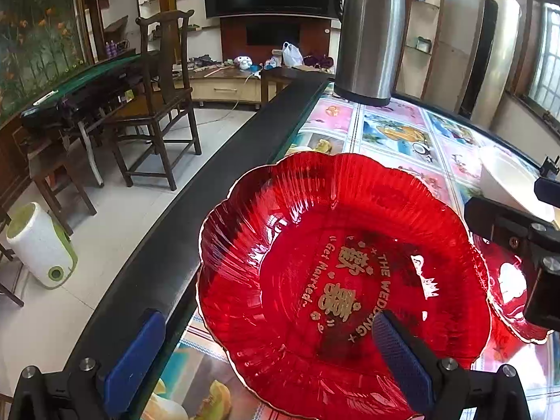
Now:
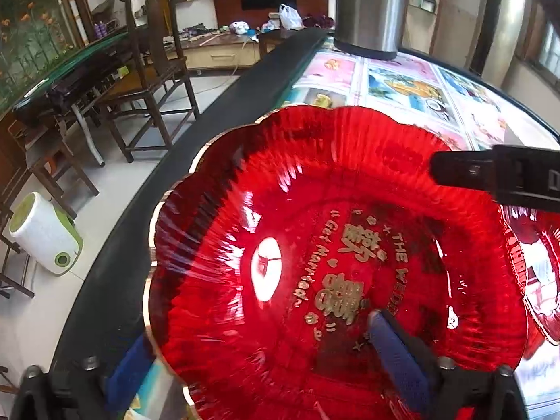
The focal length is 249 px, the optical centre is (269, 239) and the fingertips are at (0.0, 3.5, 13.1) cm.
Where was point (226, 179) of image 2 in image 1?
[251, 205]
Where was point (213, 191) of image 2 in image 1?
[242, 214]
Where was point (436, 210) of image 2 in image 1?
[414, 239]
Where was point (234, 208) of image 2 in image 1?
[257, 229]
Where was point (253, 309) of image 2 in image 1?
[270, 307]
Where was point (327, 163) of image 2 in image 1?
[328, 199]
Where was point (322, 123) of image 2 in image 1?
[325, 166]
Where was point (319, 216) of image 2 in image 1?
[320, 240]
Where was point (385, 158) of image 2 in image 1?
[373, 196]
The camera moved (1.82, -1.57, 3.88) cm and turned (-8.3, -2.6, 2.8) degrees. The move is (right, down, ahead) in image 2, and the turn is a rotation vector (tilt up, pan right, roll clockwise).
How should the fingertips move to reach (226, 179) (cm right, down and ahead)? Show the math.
Same point in image 1: (251, 205)
Lens distortion: small
Corrected for the turn = (251, 205) rotated by (8.3, 2.6, -2.8) degrees = (259, 168)
Shift in x = 259 - 226 = 33 px
Pixels from centre = 259 - 269 = -10 px
Depth = (focal length * move right - pixels from centre * move ahead) / shift = (249 * 1.82 - (-10) * 3.88) / 33 = (453.18 - (-38.8)) / 33 = 491.98 / 33 = 14.9 cm
Right of the camera = (x - centre x) * depth / focal length = (226 - 269) * 14.9 / 249 = -2.6 cm
Down from the camera = (y - centre y) * depth / focal length = (179 - 239) * 14.9 / 249 = -3.6 cm
From the fingertips = (right, down, depth) - fingertips = (-2.6, -3.6, 14.9) - (0.0, 3.5, 13.1) = (-2.6, -7.1, 1.8) cm
Would the fingertips close on that exact spot? no
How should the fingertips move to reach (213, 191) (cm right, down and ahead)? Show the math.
Same point in image 1: (242, 214)
Lens distortion: small
Corrected for the turn = (242, 214) rotated by (8.3, 2.6, -2.8) degrees = (251, 178)
Shift in x = 251 - 213 = 38 px
Pixels from centre = 251 - 269 = -18 px
Depth = (focal length * move right - pixels from centre * move ahead) / shift = (249 * 1.82 - (-18) * 3.88) / 38 = (453.18 - (-69.84)) / 38 = 523.02 / 38 = 13.8 cm
Right of the camera = (x - centre x) * depth / focal length = (213 - 269) * 13.8 / 249 = -3.1 cm
Down from the camera = (y - centre y) * depth / focal length = (191 - 239) * 13.8 / 249 = -2.7 cm
From the fingertips = (right, down, depth) - fingertips = (-3.1, -2.7, 13.8) - (0.0, 3.5, 13.1) = (-3.1, -6.2, 0.7) cm
Would the fingertips close on that exact spot? no
